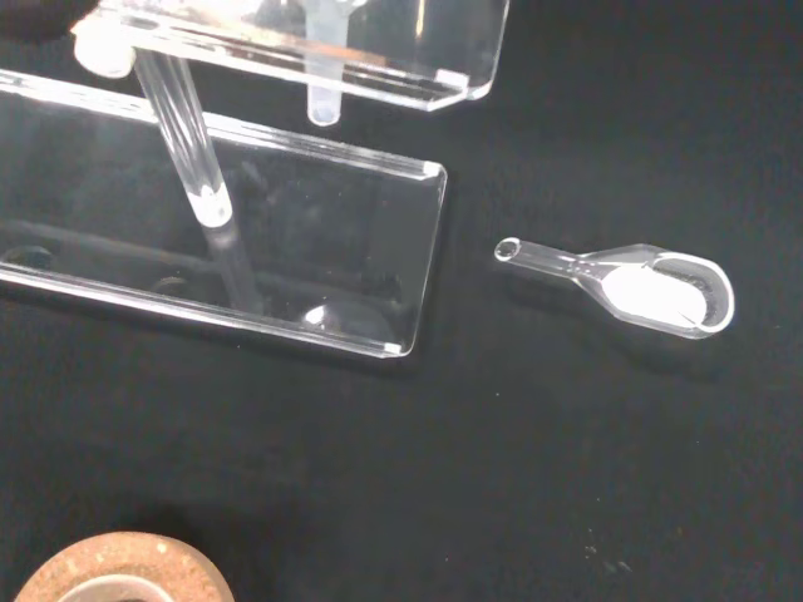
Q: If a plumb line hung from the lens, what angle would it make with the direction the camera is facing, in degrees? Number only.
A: 19
